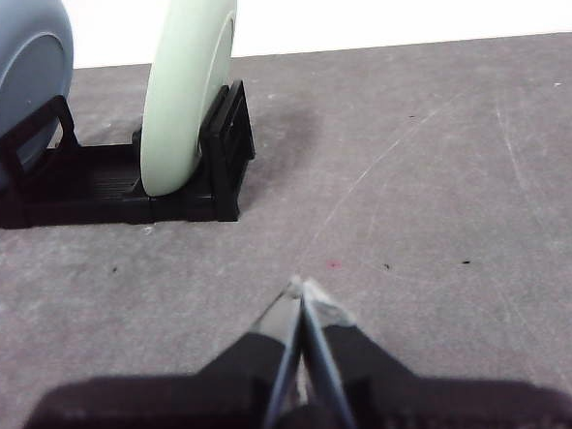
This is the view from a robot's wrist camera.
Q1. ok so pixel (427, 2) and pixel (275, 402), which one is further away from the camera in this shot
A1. pixel (427, 2)

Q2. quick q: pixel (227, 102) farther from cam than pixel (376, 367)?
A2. Yep.

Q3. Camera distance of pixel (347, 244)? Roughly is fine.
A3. About 32 cm from the camera.

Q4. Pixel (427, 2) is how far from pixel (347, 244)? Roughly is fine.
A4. Roughly 52 cm in a straight line.

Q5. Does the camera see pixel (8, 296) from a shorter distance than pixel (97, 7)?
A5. Yep.

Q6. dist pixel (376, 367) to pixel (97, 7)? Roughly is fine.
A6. Best guess: 78 cm.

